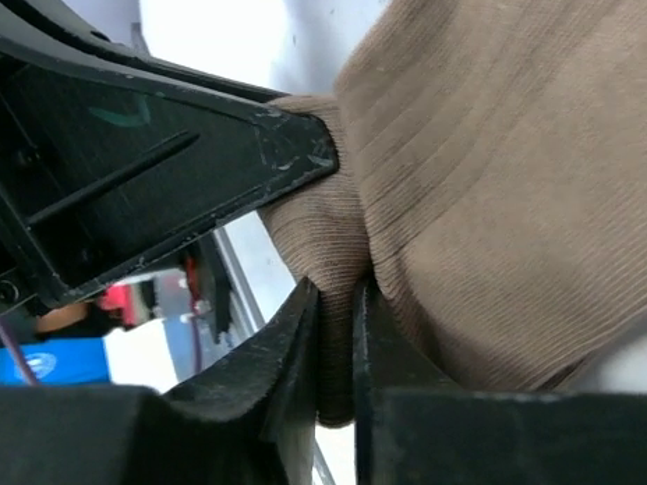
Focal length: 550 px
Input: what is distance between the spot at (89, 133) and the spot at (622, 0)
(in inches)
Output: Roughly 5.0 in.
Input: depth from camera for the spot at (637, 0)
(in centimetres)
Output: Roughly 7.2 cm from the viewpoint.
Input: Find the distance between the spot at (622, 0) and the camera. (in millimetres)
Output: I'd say 74 mm.
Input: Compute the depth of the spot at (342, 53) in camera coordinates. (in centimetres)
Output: Somewhere near 15.9 cm.
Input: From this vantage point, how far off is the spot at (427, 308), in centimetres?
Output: Approximately 12.3 cm.
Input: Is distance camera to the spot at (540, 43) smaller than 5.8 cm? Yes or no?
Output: no
